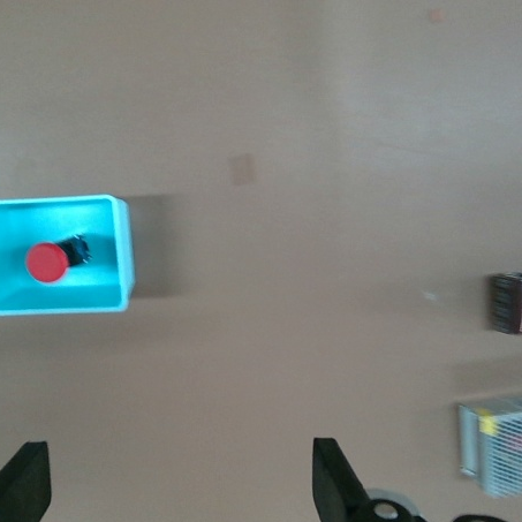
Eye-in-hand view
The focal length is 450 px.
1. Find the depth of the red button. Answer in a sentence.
The camera depth at the red button is 0.408 m.
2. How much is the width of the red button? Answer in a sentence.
Side to side, the width of the red button is about 0.037 m.
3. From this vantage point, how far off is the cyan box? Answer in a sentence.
The cyan box appears at a camera distance of 0.461 m.
